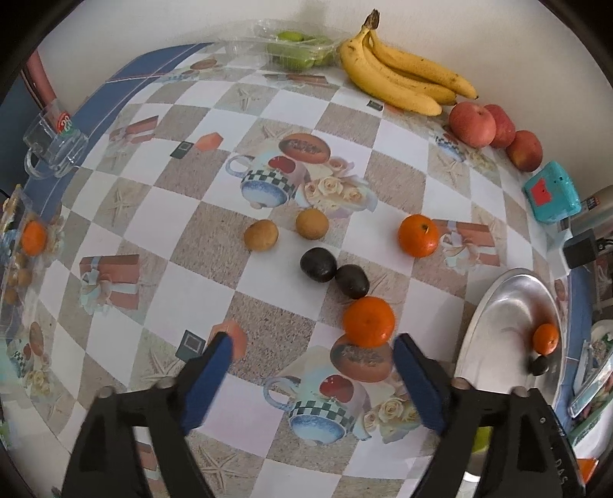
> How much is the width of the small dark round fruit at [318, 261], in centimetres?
2.6 centimetres
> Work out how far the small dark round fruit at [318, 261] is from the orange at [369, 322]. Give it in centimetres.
5.5 centimetres
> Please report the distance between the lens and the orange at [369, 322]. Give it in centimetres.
15.0 centimetres
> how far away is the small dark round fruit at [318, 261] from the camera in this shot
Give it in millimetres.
166 millimetres
